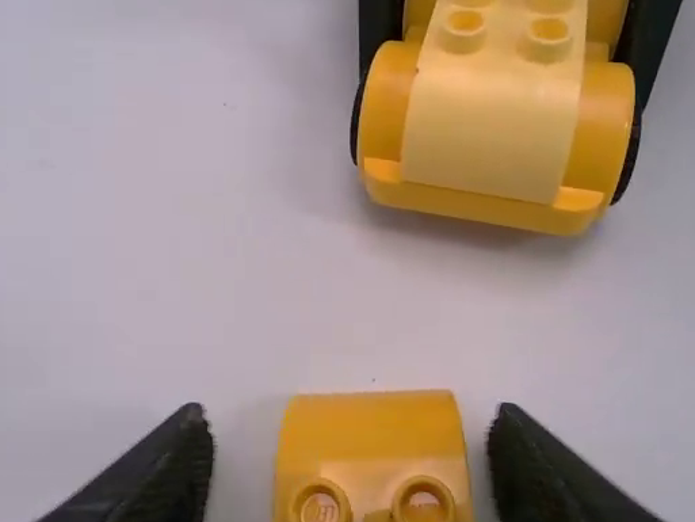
(1) Estimate how far from the lens the surface at (x=291, y=256) is.
[A] 29.0 cm [B] 13.4 cm
Solution: B
(2) How far off is the surface at (x=171, y=511) from whoever took this picture?
[A] 3.6 cm [B] 7.8 cm
Solution: B
(3) the depth at the surface at (x=332, y=251)?
[A] 41.7 cm [B] 19.6 cm [C] 28.6 cm [D] 13.4 cm
Solution: D
(4) The surface at (x=352, y=426) is how far from the camera?
[A] 19.0 cm [B] 9.1 cm [C] 13.2 cm
Solution: B
